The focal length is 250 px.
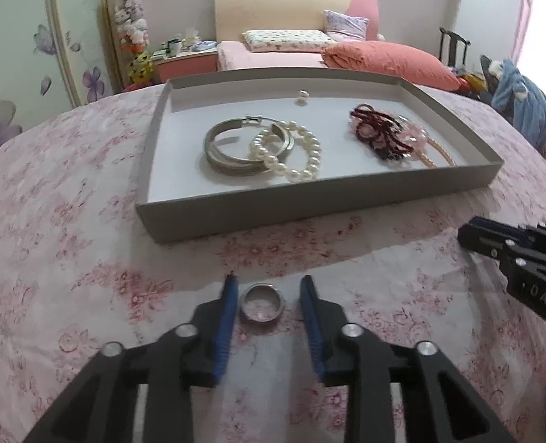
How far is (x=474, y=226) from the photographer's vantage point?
13.6 cm

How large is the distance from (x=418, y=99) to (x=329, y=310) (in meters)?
0.332

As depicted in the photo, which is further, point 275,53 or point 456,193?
point 275,53

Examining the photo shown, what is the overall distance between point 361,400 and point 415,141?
233 millimetres

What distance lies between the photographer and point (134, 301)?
11.8cm

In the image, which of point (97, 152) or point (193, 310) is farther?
point (97, 152)

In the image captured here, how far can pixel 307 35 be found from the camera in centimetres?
153.7

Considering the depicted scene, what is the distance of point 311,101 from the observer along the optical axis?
271 millimetres

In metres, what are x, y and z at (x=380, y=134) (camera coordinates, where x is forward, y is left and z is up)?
(0.209, -0.100, 0.080)

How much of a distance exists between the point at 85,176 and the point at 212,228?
0.152m

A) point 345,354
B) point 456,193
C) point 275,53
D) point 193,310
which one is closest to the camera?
point 345,354

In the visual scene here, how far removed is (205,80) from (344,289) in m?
0.263

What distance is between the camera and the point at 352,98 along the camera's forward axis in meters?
0.290

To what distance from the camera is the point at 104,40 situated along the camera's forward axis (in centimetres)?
122.9

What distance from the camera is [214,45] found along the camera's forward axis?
1557 millimetres

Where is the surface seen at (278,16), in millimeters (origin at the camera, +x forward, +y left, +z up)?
(1563, -52, 1683)

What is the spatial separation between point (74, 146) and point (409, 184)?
0.336m

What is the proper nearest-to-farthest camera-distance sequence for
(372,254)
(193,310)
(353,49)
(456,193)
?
1. (193,310)
2. (372,254)
3. (456,193)
4. (353,49)

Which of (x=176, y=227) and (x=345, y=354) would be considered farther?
(x=176, y=227)

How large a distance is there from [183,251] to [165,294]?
29 millimetres

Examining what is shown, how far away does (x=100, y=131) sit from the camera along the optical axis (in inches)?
9.28

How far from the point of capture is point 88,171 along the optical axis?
187mm

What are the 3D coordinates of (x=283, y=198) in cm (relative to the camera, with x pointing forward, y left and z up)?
(13.5, -0.6, 1.3)
